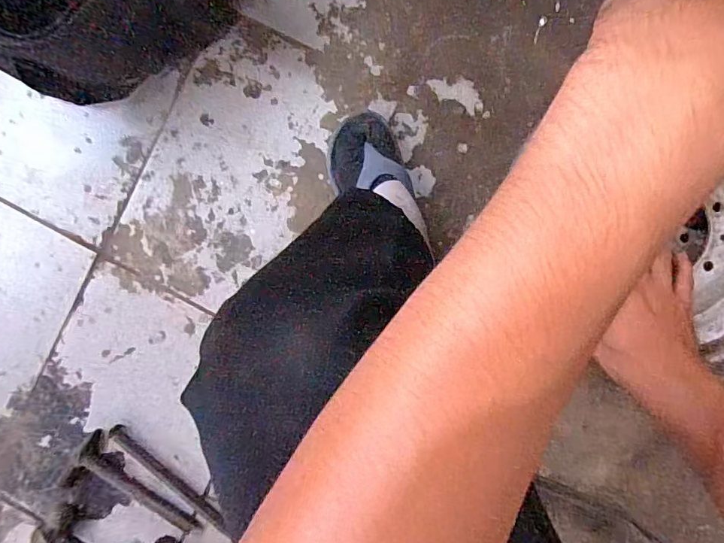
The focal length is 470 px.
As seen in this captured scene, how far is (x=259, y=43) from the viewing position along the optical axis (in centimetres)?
65.6

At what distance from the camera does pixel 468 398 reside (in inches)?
4.98

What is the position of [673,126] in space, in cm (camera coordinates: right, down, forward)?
(8.0, -3.8, 11.5)

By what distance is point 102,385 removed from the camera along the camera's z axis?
737 millimetres

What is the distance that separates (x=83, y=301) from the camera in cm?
71.8

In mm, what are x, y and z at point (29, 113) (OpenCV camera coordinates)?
(-491, -237, 698)

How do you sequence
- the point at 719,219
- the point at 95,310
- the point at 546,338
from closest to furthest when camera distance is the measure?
the point at 546,338, the point at 719,219, the point at 95,310

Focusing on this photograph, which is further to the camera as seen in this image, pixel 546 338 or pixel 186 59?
pixel 186 59

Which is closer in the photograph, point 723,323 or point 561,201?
point 561,201

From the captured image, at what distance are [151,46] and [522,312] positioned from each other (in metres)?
0.713

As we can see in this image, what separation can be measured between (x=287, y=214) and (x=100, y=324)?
327 millimetres

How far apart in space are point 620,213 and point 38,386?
0.848m

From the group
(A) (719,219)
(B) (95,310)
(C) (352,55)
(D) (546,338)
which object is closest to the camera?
(D) (546,338)

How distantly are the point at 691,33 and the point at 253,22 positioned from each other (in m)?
0.657

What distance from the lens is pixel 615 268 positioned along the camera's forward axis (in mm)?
119

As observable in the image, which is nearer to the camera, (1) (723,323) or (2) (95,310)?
(1) (723,323)

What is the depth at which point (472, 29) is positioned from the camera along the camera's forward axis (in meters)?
0.628

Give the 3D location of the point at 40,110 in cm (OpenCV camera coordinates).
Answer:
(-46.6, -23.7, 68.5)

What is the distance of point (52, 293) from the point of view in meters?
0.744

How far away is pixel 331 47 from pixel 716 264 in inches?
21.12

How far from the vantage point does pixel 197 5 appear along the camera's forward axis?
648mm

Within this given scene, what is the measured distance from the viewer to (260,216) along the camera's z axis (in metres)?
0.682

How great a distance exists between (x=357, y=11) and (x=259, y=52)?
0.151 metres
